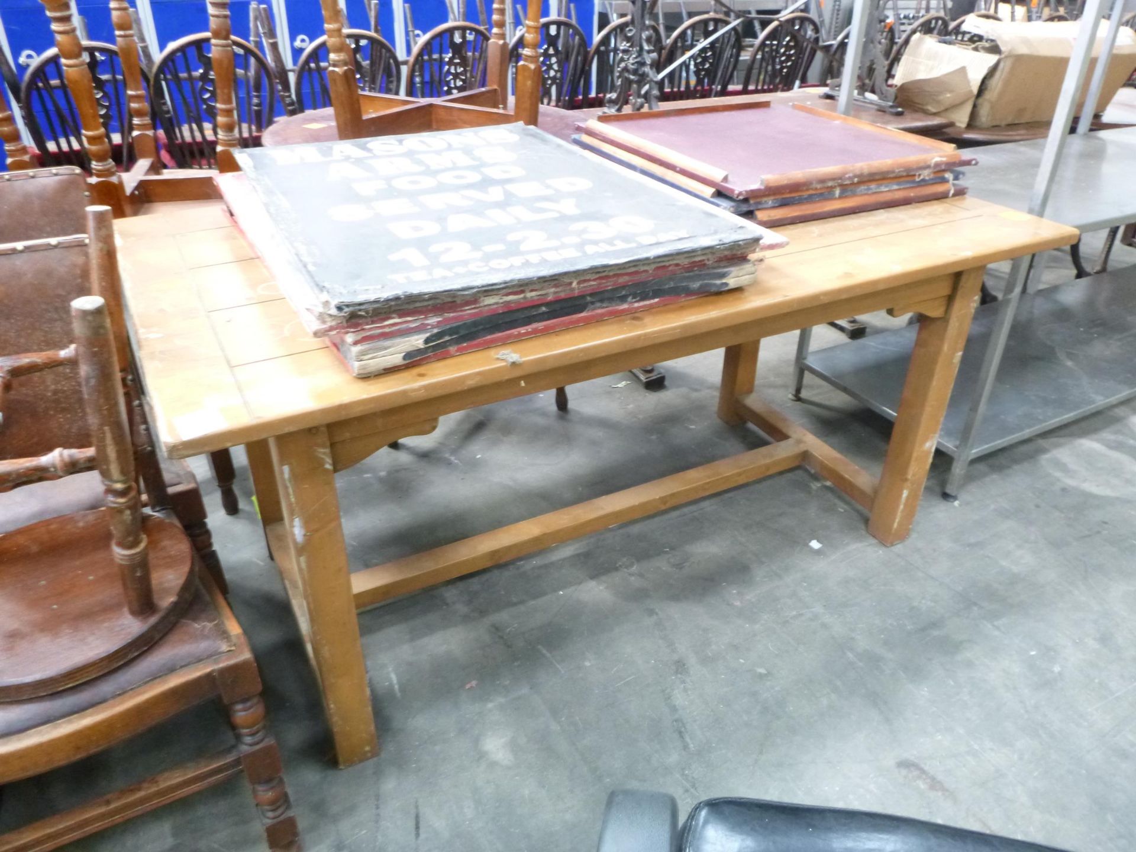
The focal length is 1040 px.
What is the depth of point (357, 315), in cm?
166.6
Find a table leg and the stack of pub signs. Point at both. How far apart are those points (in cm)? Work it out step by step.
Table leg: pixel (323, 586), depth ≈ 198.5 cm
Stack of pub signs: pixel (473, 242), depth ≈ 187.1 cm
Difference across the image ≈ 70.2 cm
Depth difference = 198.5 − 187.1 = 11.4 cm
Straight-line distance = √(difference across the image² + depth difference²) = √(70.2² + 11.4²) = 71.1 cm
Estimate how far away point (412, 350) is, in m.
1.749
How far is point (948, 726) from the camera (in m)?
2.380
